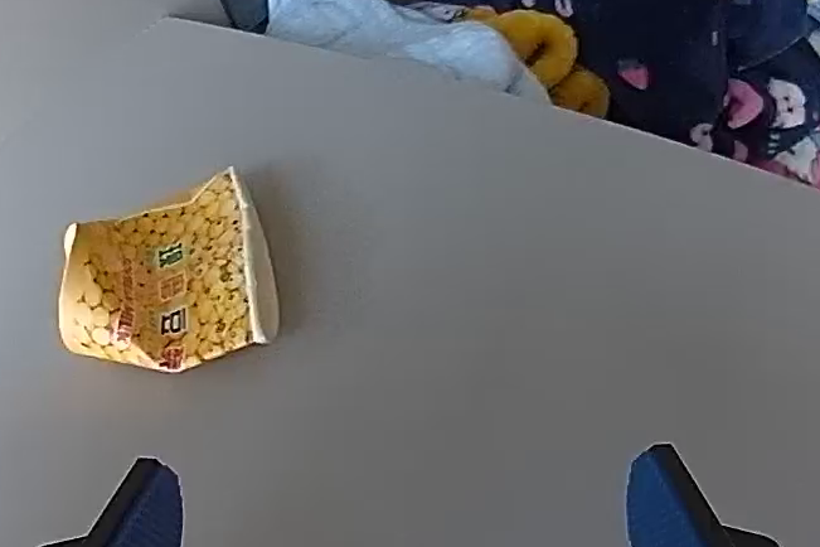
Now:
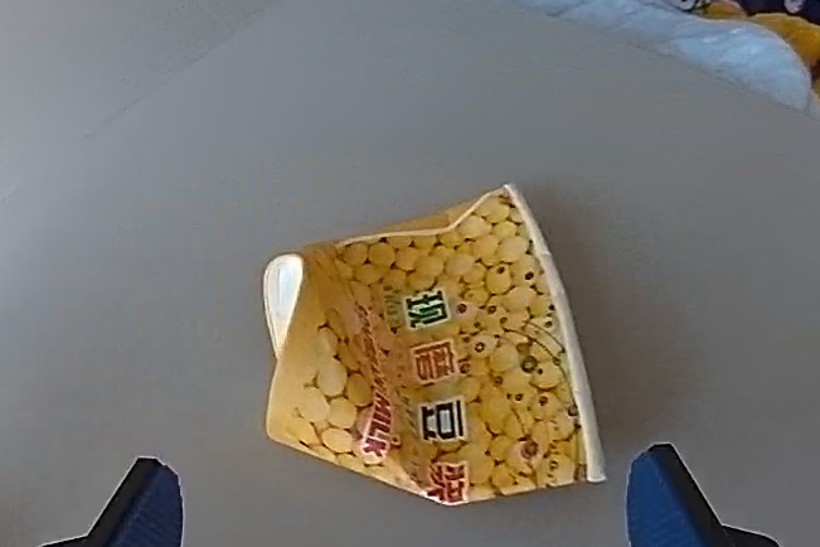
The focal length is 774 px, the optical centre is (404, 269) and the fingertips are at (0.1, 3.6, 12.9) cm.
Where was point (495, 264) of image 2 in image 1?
[216, 219]
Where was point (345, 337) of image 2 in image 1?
[105, 271]
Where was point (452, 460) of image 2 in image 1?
[177, 344]
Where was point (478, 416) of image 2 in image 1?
[193, 315]
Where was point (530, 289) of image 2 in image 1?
[234, 230]
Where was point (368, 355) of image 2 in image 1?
[125, 284]
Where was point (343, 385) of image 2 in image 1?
[99, 298]
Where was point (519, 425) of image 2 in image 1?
[216, 314]
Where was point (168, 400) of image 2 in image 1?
[10, 329]
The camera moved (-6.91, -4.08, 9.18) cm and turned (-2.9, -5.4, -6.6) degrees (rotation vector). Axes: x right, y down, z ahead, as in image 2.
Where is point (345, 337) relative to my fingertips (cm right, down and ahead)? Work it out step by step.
In image 1: (105, 271)
Lens distortion: too large to triangulate
Estimated depth: about 18.7 cm
Right of the camera = (x - centre x) * depth / focal length = (345 - 404) * 18.7 / 774 = -1.4 cm
Down from the camera = (y - centre y) * depth / focal length = (337 - 269) * 18.7 / 774 = 1.6 cm
Offset = (right, down, depth) - fingertips = (-1.4, 1.6, 18.7) - (0.1, 3.6, 12.9) = (-1.5, -2.0, 5.8) cm
Is that point where the fingertips would close? no
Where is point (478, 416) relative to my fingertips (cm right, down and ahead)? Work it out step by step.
In image 1: (193, 315)
Lens distortion: small
Corrected for the turn = (193, 315) rotated by (2.9, 5.4, 6.6) degrees = (268, 255)
Parallax in x = 268 - 478 = -210 px
Pixels from centre = 268 - 404 = -136 px
Depth = (focal length * move right - pixels from centre * move ahead) / parallax = (774 * (-6.91) - (-136) * 9.18) / (-210) = (-5348.34 - (-1248.48)) / (-210) = -4099.86 / (-210) = 19.5 cm
Right of the camera = (x - centre x) * depth / focal length = (478 - 404) * 19.5 / 774 = 1.9 cm
Down from the camera = (y - centre y) * depth / focal length = (416 - 269) * 19.5 / 774 = 3.7 cm
Offset = (right, down, depth) - fingertips = (1.9, 3.7, 19.5) - (0.1, 3.6, 12.9) = (1.8, 0.1, 6.6) cm
Is that point where the fingertips would close? no
